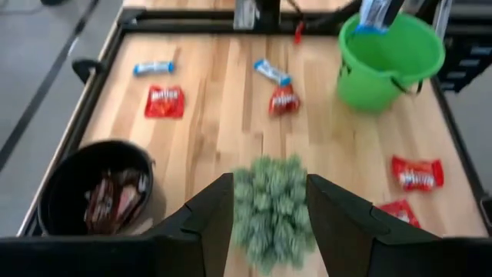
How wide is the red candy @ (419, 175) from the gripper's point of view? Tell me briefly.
The real-world width of the red candy @ (419, 175) is close to 5.1cm.
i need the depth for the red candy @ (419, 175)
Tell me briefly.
Seen from the camera, the red candy @ (419, 175) lies at a depth of 42.4cm.
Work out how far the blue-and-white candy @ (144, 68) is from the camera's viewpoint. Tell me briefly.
The blue-and-white candy @ (144, 68) sits 55.9cm from the camera.
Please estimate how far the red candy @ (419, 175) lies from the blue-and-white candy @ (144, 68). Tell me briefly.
The estimated distance from the blue-and-white candy @ (144, 68) to the red candy @ (419, 175) is 58.9cm.
